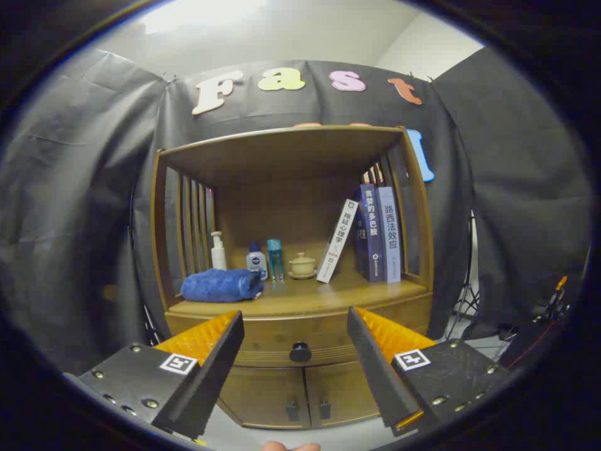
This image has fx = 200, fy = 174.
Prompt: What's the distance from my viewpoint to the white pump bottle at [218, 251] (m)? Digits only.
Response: 0.586

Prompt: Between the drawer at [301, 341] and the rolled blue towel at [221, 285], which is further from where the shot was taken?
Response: rolled blue towel

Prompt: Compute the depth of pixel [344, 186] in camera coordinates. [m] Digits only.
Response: 0.724

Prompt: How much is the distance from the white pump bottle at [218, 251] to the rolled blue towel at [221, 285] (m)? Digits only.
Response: 0.218

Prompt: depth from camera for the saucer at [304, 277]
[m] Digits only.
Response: 0.586

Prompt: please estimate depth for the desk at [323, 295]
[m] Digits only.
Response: 0.408

